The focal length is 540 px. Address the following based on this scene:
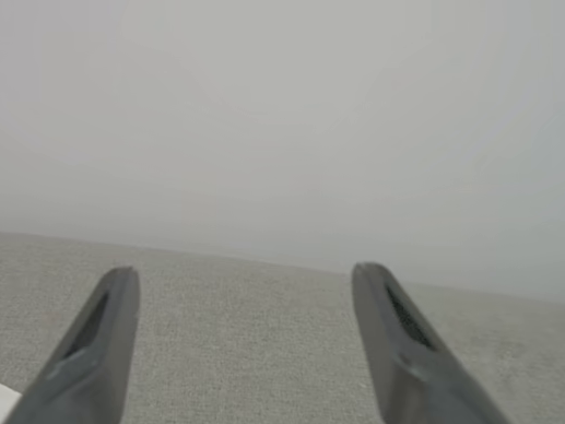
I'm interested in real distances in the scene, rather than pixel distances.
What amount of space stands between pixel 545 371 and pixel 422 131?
32.1 cm

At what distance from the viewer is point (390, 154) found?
637mm

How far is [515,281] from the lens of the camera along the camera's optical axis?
2.432ft

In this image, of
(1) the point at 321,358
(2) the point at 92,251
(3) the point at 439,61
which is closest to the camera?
(1) the point at 321,358

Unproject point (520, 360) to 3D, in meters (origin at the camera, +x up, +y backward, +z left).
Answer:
(-0.105, -0.394, -0.169)

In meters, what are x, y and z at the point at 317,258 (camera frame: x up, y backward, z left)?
(-0.057, -0.678, -0.043)

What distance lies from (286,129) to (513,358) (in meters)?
0.329

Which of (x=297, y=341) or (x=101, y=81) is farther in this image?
(x=101, y=81)

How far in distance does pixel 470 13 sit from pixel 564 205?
288mm

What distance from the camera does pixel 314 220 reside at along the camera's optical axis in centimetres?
65.7

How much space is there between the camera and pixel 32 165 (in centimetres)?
57.5

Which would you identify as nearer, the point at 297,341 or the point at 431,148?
the point at 297,341

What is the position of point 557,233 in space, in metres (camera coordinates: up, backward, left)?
(-0.027, -0.721, -0.358)

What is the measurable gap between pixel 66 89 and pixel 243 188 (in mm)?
221

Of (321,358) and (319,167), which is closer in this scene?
(321,358)

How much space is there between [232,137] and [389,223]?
227mm

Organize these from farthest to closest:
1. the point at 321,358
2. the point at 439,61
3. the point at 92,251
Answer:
the point at 439,61 → the point at 92,251 → the point at 321,358

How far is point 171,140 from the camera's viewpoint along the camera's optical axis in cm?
58.6

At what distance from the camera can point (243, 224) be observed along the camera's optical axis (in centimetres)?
64.4

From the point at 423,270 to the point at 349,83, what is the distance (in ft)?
0.889

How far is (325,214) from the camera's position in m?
0.657

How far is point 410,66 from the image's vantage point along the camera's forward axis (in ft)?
1.947

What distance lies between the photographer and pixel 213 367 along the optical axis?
33.8cm
